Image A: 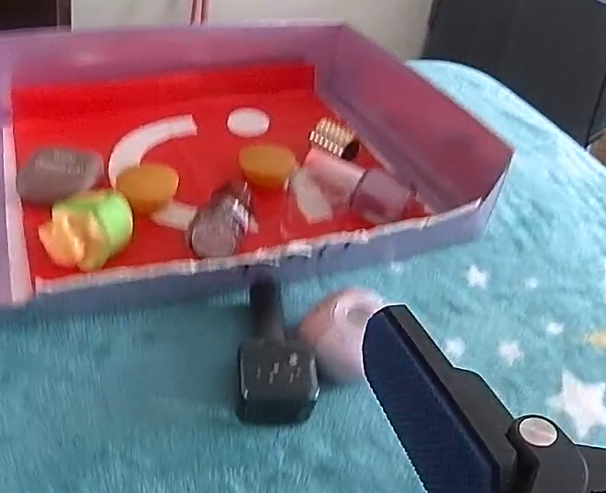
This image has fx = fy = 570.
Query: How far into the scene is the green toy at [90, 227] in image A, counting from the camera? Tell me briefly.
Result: Maybe 10.1 inches.
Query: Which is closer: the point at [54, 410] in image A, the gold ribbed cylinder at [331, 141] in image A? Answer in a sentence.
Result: The point at [54, 410] in image A is in front.
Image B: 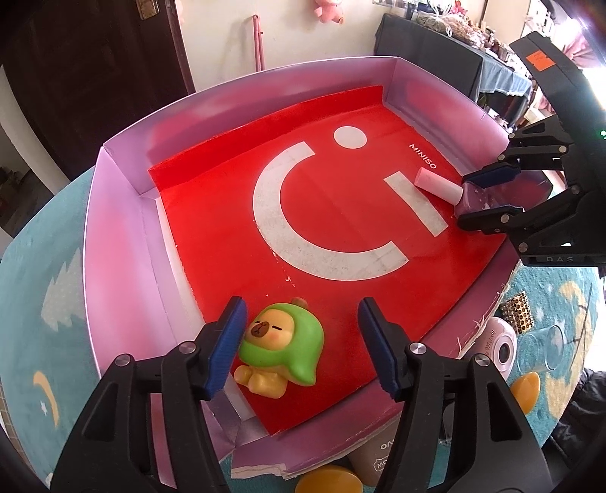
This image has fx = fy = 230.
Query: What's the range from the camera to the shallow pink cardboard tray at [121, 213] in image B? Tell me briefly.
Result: 5.1 inches or so.
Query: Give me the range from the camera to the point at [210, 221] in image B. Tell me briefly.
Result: Depth: 6.4 inches.
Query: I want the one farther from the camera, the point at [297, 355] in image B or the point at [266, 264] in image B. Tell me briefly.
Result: Looks like the point at [266, 264] in image B.
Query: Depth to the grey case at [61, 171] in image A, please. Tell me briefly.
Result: Approximately 12.2 inches.
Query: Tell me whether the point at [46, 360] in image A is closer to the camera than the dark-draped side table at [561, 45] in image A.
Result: Yes.
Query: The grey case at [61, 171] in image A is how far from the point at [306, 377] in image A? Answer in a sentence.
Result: It's about 7.5 inches.
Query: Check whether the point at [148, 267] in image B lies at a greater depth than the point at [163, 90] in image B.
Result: No.
